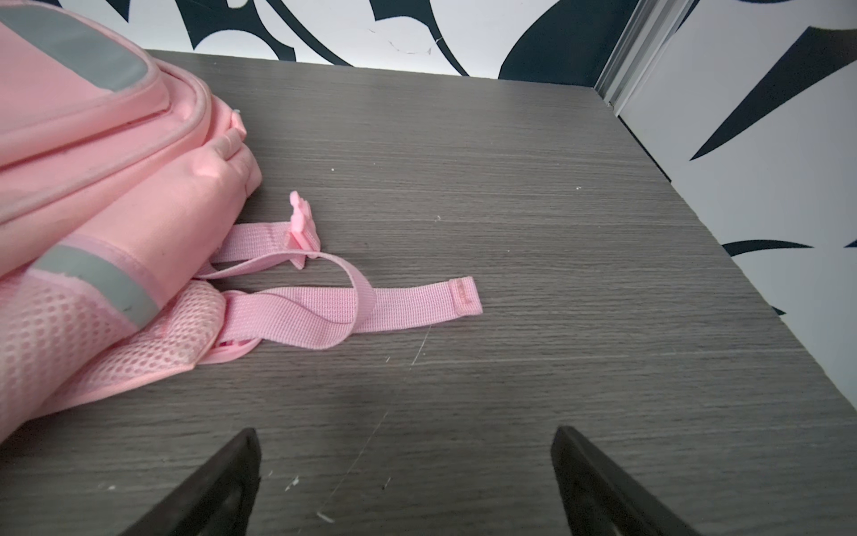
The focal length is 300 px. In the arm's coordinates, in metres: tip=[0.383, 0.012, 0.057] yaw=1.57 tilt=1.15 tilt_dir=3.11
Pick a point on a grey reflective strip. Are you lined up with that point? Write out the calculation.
Grey reflective strip: pixel (93, 278)
Spot straight below the gripper: (402, 464)
Offset right in the picture ≈ -0.112 m
Offset up in the picture ≈ 0.046 m
Picture right, in the arm's axes = (cos(yaw), sin(yaw)) = (cos(1.57), sin(1.57)) = (0.001, 1.000)
Picture up, in the arm's axes = (-sin(yaw), cos(yaw)) = (-1.000, 0.001)
Move = offset right × picture right + offset up × picture up = -0.112 × (0.001, 1.000) + 0.046 × (-1.000, 0.001) = (-0.046, -0.112) m
Goal = tip + move = (0.383, 0.012) + (-0.046, -0.112) = (0.337, -0.100) m
Distance to move = √((-0.046)² + (-0.112)²) = 0.121 m
Lined up (within 0.02 m)? 0.121 ≥ 0.02, so no
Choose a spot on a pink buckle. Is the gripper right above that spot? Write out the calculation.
Pink buckle: pixel (301, 227)
Spot straight below the gripper: (402, 464)
Offset right in the picture ≈ -0.057 m
Offset up in the picture ≈ 0.102 m
Picture right, in the arm's axes = (cos(yaw), sin(yaw)) = (cos(1.57), sin(1.57)) = (0.001, 1.000)
Picture up, in the arm's axes = (-sin(yaw), cos(yaw)) = (-1.000, 0.001)
Move = offset right × picture right + offset up × picture up = -0.057 × (0.001, 1.000) + 0.102 × (-1.000, 0.001) = (-0.102, -0.057) m
Goal = tip + move = (0.383, 0.012) + (-0.102, -0.057) = (0.281, -0.045) m
Distance to move = √((-0.102)² + (-0.057)²) = 0.117 m
Lined up (within 0.02 m)? 0.117 ≥ 0.02, so no
